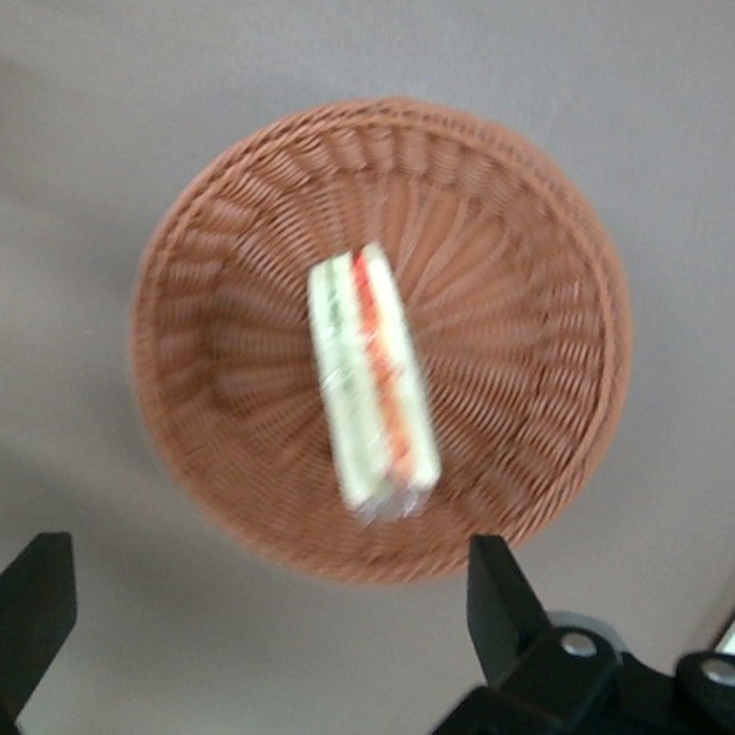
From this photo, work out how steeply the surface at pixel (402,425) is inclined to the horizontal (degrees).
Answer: 36°
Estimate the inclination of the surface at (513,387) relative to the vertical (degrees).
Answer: 88°
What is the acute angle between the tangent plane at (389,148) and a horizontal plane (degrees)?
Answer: 58°
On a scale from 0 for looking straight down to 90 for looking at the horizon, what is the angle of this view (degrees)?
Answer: 15°
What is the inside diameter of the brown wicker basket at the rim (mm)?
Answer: 274 mm
